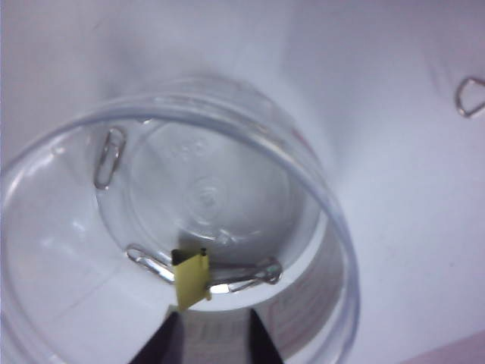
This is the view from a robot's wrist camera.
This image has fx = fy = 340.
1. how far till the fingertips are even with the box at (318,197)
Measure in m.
About 0.055 m.
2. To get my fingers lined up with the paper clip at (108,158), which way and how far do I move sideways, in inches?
Close to 1.9 in to the left.
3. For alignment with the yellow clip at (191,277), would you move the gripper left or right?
Left, judging by the image.
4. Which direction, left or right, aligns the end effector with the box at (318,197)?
Right.
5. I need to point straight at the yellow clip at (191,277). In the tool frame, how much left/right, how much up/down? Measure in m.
Move 0.015 m to the left and 0.023 m down.
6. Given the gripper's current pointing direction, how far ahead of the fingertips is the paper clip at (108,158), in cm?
About 6.2 cm.
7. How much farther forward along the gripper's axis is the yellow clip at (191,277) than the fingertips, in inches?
Something like 1.6 in.
